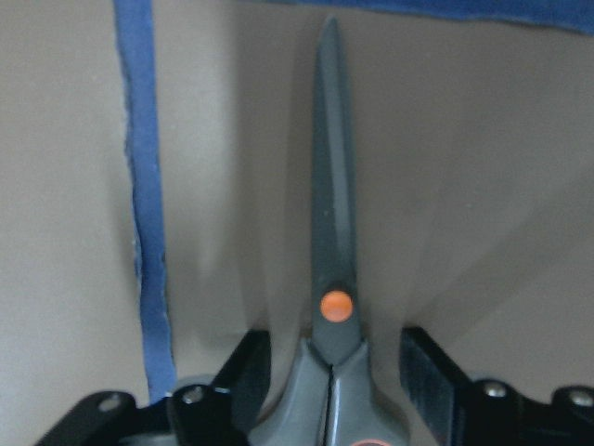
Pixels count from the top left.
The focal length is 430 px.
Input: The point at (x=567, y=224) is how far from the camera? I need it in cm. No need to be exact. Say it as you would aloud.
Output: thirteen centimetres
Input: How far from the camera would you say the point at (x=444, y=16) is? I need it in cm. No need to be exact. Say it as you would aloud.
Output: eleven centimetres
Input: Tell me if the point at (x=279, y=352) is farther away than the point at (x=135, y=102).
Output: yes
